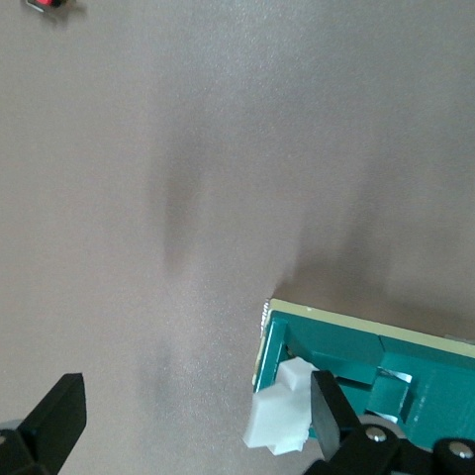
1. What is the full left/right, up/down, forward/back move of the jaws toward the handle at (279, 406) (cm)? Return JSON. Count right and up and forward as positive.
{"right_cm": 3.3, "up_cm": -0.4, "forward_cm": -1.5}
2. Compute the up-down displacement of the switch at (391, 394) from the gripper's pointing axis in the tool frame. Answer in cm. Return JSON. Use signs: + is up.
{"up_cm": -0.7}
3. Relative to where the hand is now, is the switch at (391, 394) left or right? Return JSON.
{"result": "right"}
